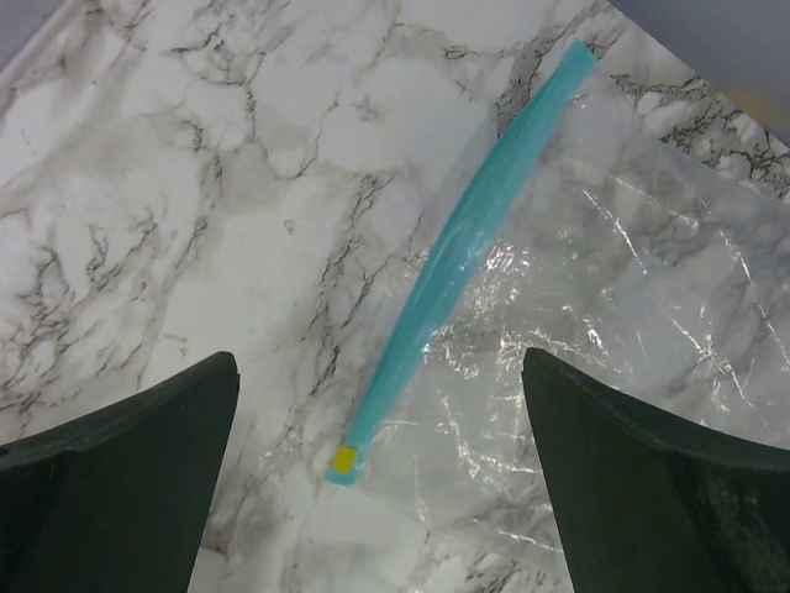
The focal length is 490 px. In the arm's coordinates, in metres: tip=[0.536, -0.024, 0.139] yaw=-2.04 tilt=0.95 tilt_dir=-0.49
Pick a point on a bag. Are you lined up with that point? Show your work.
Bag: at (594, 247)
Going straight down, the gripper lands at: (381, 353)
Offset right in the picture ≈ 0.123 m
Offset up in the picture ≈ 0.058 m
Picture right, in the arm's axes = (cos(yaw), sin(yaw)) = (cos(-2.04), sin(-2.04)) = (-0.452, -0.892)
Picture up, in the arm's axes = (-sin(yaw), cos(yaw)) = (0.892, -0.452)
Move = offset right * picture right + offset up * picture up = 0.123 * (-0.452, -0.892) + 0.058 * (0.892, -0.452) = (-0.004, -0.136) m
Goal = tip + move = (0.536, -0.024) + (-0.004, -0.136) = (0.532, -0.160) m
Length of the move = sqrt((-0.004)^2 + (-0.136)^2) = 0.136 m
Lined up (within 0.02 m)? 0.136 >= 0.02, so no
